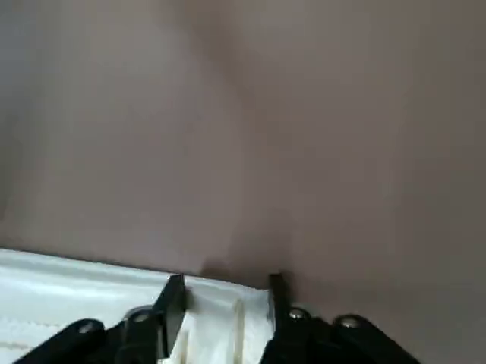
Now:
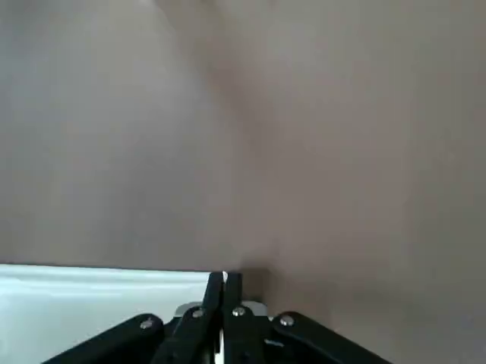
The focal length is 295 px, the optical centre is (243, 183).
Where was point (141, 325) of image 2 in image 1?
on the gripper
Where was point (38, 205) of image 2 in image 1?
[26, 182]
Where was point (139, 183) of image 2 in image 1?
[130, 157]
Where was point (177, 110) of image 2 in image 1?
[168, 80]
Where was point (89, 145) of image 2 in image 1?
[78, 118]
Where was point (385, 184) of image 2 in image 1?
[386, 154]
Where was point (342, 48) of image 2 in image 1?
[342, 10]
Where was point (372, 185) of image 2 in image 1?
[373, 155]
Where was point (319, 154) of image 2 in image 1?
[317, 123]
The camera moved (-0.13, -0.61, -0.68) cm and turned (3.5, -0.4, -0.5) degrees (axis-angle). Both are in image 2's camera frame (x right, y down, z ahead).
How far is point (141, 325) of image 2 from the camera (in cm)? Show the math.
Match in image 1: it moves with the camera, so can't triangulate
Depth by eye ≈ 10.1 cm
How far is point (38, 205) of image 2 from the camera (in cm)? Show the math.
Match in image 1: (26, 182)
Lens distortion: small
With the camera's turn undone = (26, 182) rotated by (-3.5, 0.4, 0.5) degrees = (29, 198)
Parallax in x = 29 − 38 = -9 px, too small to triangulate
Depth by eye ≈ 21.3 cm
